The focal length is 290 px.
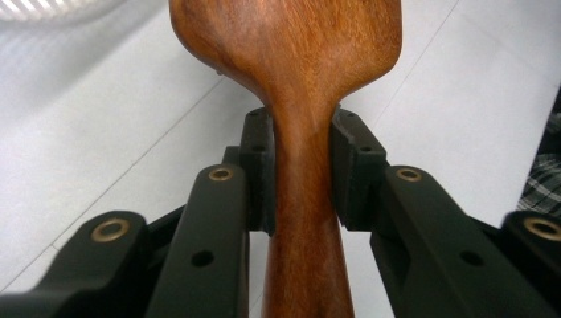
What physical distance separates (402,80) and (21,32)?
235 millimetres

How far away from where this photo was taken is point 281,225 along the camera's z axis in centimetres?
8.4

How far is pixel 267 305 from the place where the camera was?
3.13 inches

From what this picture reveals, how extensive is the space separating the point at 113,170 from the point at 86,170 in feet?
0.040

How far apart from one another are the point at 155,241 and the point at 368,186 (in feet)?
0.183

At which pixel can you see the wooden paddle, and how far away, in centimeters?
(301, 119), 9.2 centimeters

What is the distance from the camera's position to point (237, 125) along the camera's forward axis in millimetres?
168

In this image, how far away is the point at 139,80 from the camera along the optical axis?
0.538ft

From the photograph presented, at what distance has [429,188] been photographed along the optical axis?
0.070 metres

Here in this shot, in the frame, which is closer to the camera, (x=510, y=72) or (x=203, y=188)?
(x=203, y=188)

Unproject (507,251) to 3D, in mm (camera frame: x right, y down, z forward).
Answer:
(49, 20, 62)

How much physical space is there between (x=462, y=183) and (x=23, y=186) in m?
0.248

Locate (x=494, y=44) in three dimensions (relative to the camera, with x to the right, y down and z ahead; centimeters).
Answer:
(17.5, -9.4, 23.4)

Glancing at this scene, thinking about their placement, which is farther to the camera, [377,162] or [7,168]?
[7,168]

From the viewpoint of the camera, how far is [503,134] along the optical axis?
0.207 m

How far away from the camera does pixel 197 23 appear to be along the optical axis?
83mm

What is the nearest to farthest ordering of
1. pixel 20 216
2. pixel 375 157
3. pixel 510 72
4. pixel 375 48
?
pixel 375 157
pixel 375 48
pixel 20 216
pixel 510 72

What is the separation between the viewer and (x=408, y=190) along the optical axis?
2.73 inches
